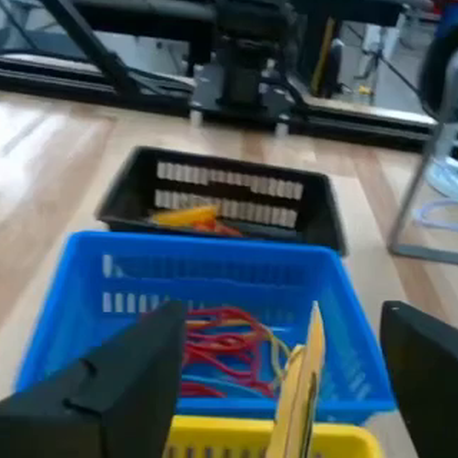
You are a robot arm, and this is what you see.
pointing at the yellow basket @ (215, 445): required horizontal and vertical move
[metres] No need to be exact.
0.02 metres left; 0.07 metres down
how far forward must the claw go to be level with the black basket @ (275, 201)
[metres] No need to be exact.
0.27 metres
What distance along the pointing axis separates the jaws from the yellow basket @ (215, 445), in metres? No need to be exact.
0.04 metres
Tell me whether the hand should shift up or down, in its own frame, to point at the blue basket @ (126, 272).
down
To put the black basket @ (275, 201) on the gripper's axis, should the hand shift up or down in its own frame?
down
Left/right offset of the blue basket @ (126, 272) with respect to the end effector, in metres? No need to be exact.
0.08 metres left
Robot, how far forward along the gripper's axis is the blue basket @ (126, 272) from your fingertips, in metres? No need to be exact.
0.15 metres
